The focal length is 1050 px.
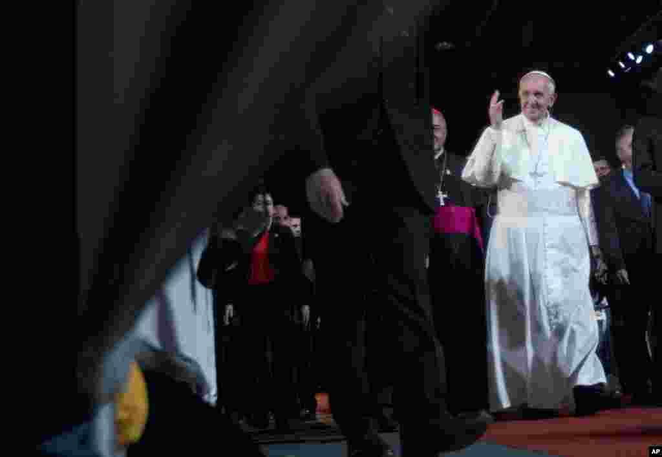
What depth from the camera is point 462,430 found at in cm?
250

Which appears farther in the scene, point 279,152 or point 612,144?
point 612,144

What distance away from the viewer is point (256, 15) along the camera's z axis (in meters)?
0.65

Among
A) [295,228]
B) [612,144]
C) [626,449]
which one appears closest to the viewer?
[626,449]

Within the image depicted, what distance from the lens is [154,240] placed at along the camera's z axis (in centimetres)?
78

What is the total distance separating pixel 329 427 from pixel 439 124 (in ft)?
5.37

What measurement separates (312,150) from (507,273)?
10.8ft

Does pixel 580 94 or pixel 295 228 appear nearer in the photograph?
pixel 295 228

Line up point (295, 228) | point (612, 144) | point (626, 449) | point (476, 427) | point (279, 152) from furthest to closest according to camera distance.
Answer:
1. point (612, 144)
2. point (295, 228)
3. point (626, 449)
4. point (476, 427)
5. point (279, 152)

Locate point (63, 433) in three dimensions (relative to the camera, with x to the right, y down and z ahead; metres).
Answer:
(-0.24, 0.19, 0.96)

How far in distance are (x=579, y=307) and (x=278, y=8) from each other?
4.86 metres

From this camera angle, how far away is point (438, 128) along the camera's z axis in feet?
17.7

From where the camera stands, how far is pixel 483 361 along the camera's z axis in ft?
18.5

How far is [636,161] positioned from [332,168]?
8.86 ft

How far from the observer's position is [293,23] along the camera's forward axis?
641mm

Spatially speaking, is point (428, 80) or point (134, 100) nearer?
point (134, 100)

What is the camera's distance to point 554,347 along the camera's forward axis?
5.29m

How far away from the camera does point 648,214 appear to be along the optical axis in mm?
6625

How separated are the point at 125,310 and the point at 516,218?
4.64 m

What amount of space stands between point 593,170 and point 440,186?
78 cm

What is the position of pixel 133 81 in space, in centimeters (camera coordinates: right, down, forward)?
(-14, -10, 73)

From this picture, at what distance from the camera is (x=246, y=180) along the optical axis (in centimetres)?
72

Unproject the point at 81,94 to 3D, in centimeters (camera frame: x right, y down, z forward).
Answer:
(-19, -10, 81)
